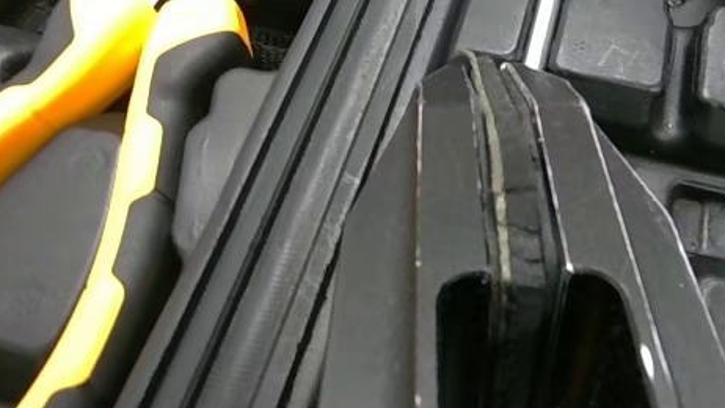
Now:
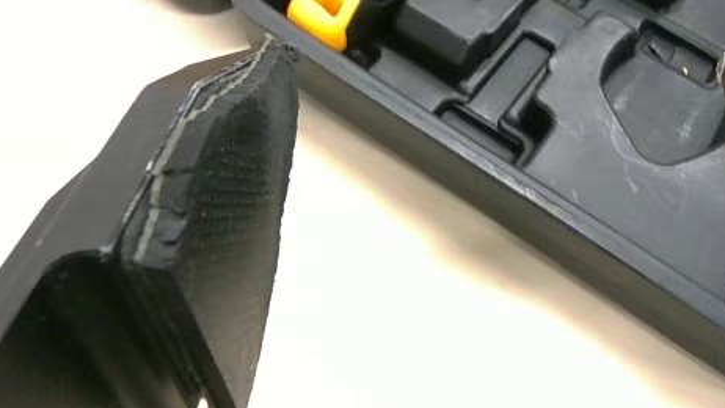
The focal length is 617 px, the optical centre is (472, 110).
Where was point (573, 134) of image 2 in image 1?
out of view
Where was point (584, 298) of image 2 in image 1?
out of view
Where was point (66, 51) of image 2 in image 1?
out of view
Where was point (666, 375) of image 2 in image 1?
out of view
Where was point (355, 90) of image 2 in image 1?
out of view
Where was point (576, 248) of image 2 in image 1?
out of view
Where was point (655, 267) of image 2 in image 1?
out of view
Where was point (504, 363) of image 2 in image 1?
out of view
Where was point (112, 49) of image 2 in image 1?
out of view
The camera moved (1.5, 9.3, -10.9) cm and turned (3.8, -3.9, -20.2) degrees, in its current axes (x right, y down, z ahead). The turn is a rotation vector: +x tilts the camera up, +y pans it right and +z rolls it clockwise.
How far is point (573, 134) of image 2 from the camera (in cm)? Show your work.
Match in image 1: out of view, so can't triangulate
Depth ≈ 16.9 cm
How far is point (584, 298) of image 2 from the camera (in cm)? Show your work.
Match in image 1: out of view, so can't triangulate
Depth ≈ 16.7 cm
